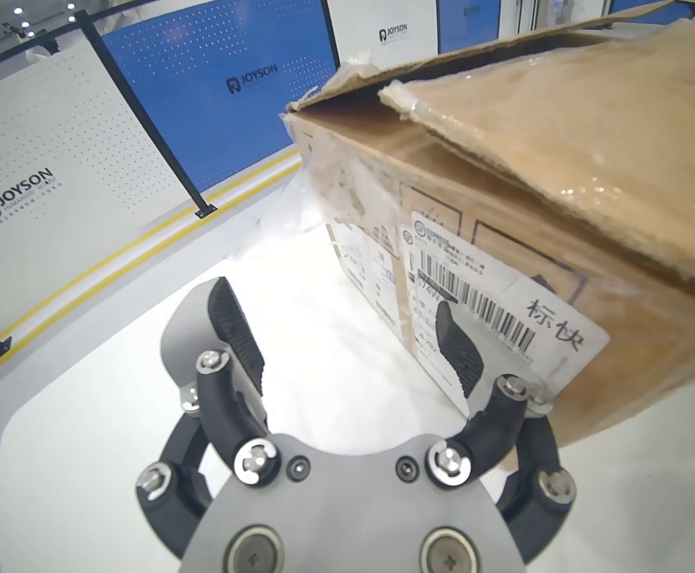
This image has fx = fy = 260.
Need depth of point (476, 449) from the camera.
approximately 64 millimetres

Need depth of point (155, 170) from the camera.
approximately 1535 millimetres

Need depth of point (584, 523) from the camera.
approximately 129 millimetres

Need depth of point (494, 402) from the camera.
approximately 75 millimetres

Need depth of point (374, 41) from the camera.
approximately 2092 millimetres

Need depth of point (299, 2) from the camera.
approximately 1612 millimetres

